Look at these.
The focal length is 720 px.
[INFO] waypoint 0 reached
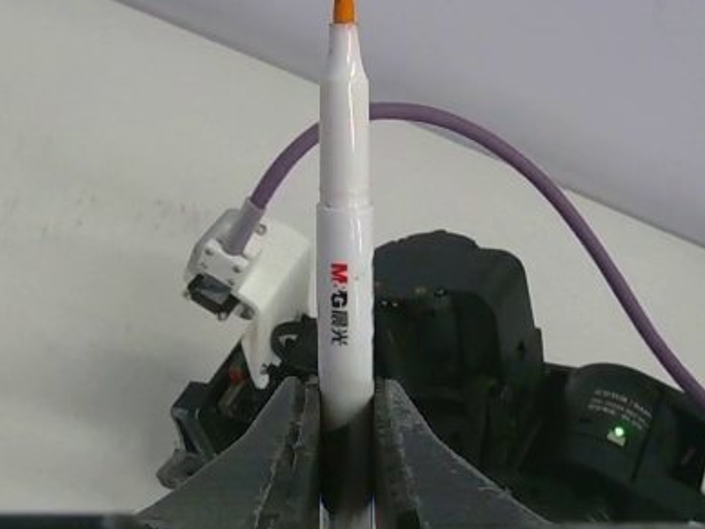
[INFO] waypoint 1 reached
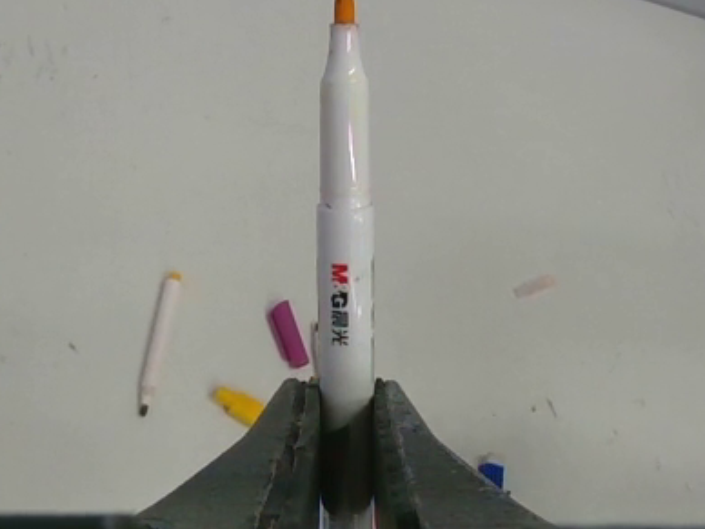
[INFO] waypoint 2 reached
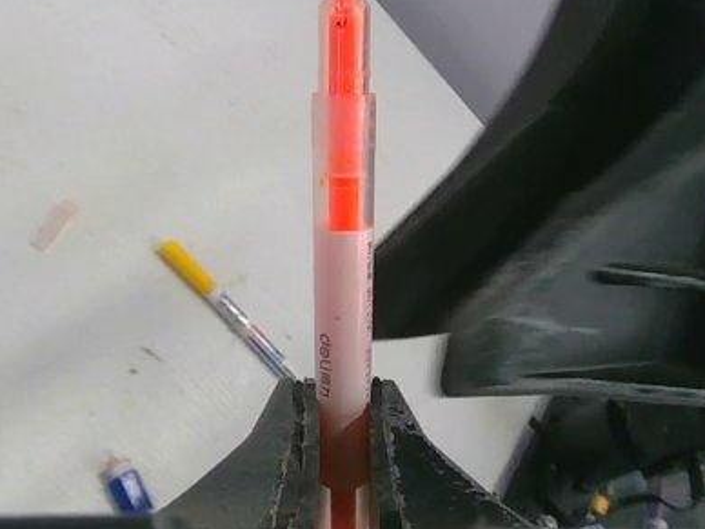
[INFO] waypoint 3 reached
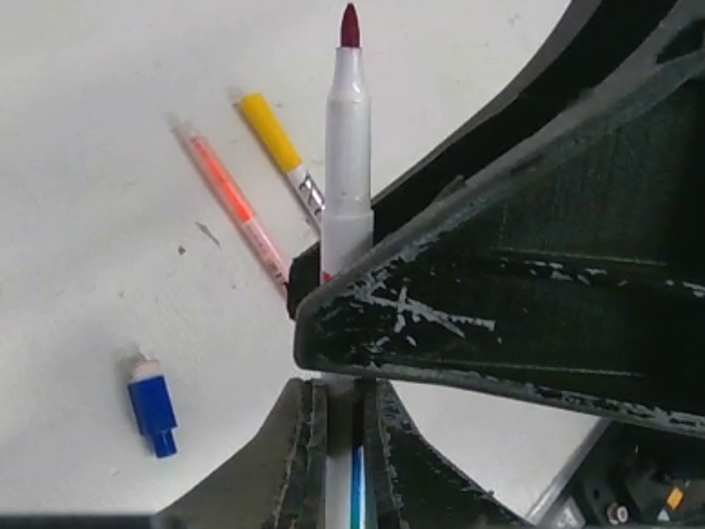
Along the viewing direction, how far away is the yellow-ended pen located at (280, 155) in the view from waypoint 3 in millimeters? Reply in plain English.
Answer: I'd estimate 360 mm.
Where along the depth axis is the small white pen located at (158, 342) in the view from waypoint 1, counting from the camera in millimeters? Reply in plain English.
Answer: That's 401 mm.
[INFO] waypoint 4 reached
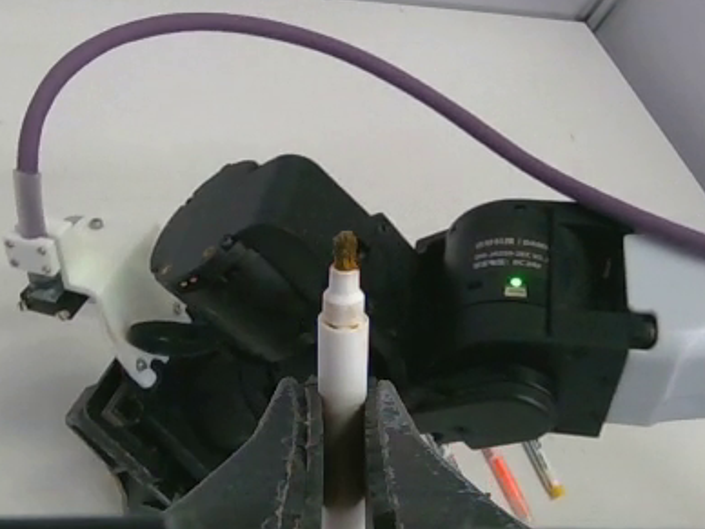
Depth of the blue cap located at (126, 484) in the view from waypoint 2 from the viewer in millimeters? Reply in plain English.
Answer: Around 355 mm.
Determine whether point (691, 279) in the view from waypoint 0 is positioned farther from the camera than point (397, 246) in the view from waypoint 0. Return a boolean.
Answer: true
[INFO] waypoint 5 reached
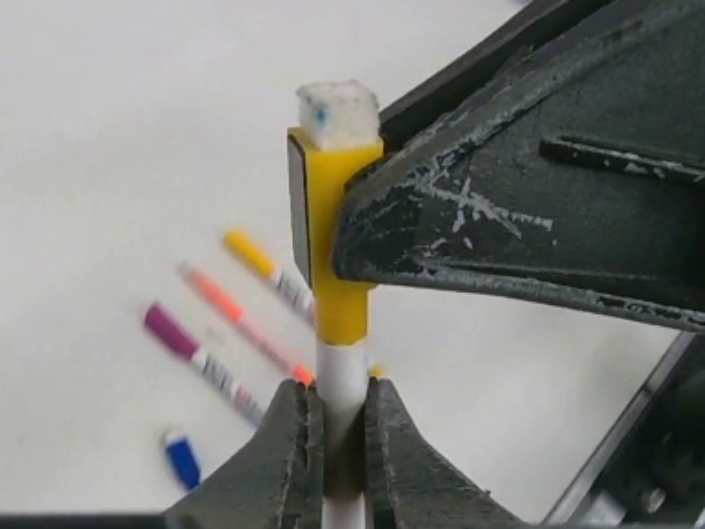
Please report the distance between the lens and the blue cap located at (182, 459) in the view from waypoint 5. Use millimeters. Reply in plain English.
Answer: I'd say 397 mm.
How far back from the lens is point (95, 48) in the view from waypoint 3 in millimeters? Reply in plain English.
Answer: Roughly 323 mm.
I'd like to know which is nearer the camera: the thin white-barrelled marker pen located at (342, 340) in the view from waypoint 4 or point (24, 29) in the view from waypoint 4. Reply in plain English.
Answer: The closer one is the thin white-barrelled marker pen located at (342, 340) in the view from waypoint 4.
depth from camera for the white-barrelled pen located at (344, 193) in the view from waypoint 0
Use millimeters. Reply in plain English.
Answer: 122 mm, roughly.
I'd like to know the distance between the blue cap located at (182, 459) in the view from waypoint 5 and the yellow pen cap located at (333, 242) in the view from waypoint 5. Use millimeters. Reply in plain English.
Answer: About 327 mm apart.
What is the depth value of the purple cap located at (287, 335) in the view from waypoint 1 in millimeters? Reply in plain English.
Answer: It's roughly 432 mm from the lens.
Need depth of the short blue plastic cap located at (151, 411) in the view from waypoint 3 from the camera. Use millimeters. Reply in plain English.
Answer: It's about 286 mm away.
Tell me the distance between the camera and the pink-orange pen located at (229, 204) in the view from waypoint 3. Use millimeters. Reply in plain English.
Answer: 340 mm from the camera.
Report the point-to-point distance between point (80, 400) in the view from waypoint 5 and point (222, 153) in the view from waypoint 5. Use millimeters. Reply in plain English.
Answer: They're about 210 mm apart.
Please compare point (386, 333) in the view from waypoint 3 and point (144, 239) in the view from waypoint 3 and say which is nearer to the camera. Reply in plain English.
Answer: Point (386, 333) in the view from waypoint 3, I think.
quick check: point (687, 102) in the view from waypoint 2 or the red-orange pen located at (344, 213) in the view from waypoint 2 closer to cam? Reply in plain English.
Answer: The red-orange pen located at (344, 213) in the view from waypoint 2 is the nearer one.
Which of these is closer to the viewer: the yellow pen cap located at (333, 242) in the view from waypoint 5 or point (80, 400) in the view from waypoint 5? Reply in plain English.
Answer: Looks like the yellow pen cap located at (333, 242) in the view from waypoint 5.
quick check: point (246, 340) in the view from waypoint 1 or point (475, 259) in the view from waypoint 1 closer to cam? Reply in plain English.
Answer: Point (246, 340) in the view from waypoint 1 is nearer the lens.
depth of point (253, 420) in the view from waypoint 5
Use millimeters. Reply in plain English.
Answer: About 429 mm from the camera.
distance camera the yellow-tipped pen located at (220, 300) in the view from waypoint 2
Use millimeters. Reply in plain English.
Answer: That's 449 mm.
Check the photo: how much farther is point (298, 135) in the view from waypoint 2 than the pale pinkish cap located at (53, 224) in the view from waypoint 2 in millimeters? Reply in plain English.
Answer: Just about 169 mm.
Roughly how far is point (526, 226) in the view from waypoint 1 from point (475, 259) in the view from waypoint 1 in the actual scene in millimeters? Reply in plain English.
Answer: That's roughly 66 mm.
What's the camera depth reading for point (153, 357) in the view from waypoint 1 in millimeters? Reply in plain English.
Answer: About 395 mm.
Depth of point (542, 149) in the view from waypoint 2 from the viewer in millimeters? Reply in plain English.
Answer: Close to 159 mm.
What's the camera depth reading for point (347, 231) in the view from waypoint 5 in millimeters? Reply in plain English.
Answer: Looks like 103 mm.
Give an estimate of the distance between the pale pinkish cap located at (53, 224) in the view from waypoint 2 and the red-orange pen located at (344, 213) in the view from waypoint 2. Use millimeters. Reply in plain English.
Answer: Looks like 348 mm.
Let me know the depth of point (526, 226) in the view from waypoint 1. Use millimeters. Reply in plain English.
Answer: Point (526, 226) in the view from waypoint 1 sits about 572 mm away.
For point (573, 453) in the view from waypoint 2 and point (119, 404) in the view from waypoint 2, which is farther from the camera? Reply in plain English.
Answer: Probably point (573, 453) in the view from waypoint 2.
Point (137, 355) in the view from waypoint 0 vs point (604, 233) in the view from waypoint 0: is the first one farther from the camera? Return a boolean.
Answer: false
